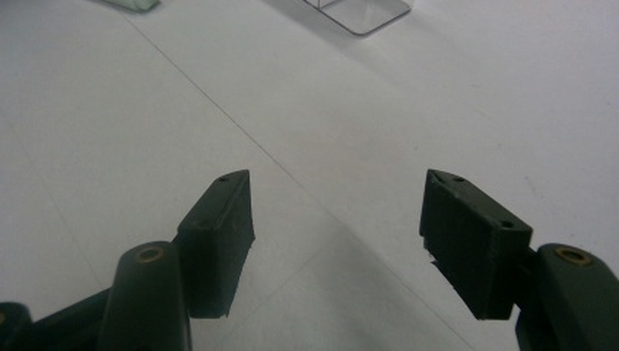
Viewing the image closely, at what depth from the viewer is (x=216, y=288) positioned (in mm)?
71

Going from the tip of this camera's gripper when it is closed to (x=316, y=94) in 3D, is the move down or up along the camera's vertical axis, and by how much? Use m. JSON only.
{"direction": "up", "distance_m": 0.054}

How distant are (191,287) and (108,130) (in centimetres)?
14.0

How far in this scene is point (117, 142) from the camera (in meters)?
0.168

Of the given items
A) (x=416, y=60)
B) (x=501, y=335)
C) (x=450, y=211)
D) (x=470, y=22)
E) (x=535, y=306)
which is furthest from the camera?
(x=470, y=22)

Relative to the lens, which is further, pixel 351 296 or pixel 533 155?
pixel 533 155

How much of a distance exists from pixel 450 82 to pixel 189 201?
16.7 cm

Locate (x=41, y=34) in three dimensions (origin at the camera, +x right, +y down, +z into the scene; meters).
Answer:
(-0.183, -0.096, 0.216)

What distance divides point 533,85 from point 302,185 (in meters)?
0.161

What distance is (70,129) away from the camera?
0.172 meters

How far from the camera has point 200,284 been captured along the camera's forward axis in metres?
0.070

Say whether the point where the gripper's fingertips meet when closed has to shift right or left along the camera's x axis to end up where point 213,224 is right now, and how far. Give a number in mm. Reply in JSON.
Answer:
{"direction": "left", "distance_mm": 30}

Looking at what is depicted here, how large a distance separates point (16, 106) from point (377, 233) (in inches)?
8.34

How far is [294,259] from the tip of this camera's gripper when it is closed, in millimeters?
42

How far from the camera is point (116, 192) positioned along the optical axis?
0.501 ft

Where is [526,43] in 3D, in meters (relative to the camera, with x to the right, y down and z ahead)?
(0.151, -0.091, 0.218)

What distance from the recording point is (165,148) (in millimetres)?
166

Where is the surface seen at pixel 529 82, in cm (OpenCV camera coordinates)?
(13.8, -5.8, 19.8)

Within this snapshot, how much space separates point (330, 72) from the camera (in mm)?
199

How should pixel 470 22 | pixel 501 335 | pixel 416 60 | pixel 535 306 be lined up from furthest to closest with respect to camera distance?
pixel 470 22 → pixel 416 60 → pixel 501 335 → pixel 535 306

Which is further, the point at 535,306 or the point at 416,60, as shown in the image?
the point at 416,60

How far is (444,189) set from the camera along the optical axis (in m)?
0.087

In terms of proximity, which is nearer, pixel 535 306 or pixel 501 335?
pixel 535 306

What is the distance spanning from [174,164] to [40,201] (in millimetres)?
63

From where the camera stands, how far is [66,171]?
0.518 feet

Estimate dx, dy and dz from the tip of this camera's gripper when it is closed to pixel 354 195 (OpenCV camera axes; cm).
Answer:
(1.3, 0.3, 4.1)
